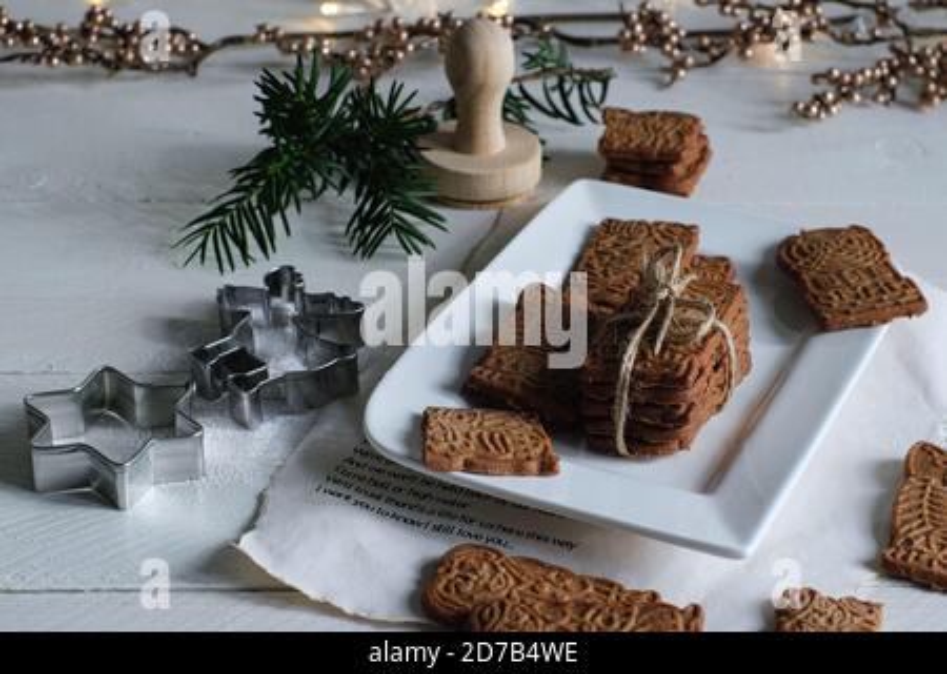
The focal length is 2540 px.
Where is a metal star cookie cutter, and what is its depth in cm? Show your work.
Position in the image: (114, 456)
Edges: (30, 437), (203, 437)
Span in the image = 203 - 30 = 173 px
True span ≈ 7.6 cm
Depth = focal length * true span / span in the image = 2540 * 7.6 / 173 = 111.6 cm
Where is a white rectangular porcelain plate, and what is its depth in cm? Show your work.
Position in the image: (722, 451)
Edges: (390, 371), (840, 401)
Span in the image = sqrt((840 - 390)^2 + (401 - 371)^2) = 451 px
True span ≈ 19.5 cm
Depth = focal length * true span / span in the image = 2540 * 19.5 / 451 = 109.8 cm
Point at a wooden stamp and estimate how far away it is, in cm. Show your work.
Position in the image: (480, 125)
Edges: (478, 20), (485, 207)
Span in the image = sqrt((485 - 478)^2 + (207 - 20)^2) = 187 px
True span ≈ 9.6 cm
Depth = focal length * true span / span in the image = 2540 * 9.6 / 187 = 130.4 cm
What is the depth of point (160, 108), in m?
1.415
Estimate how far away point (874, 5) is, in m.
1.490
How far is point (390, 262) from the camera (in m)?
1.259
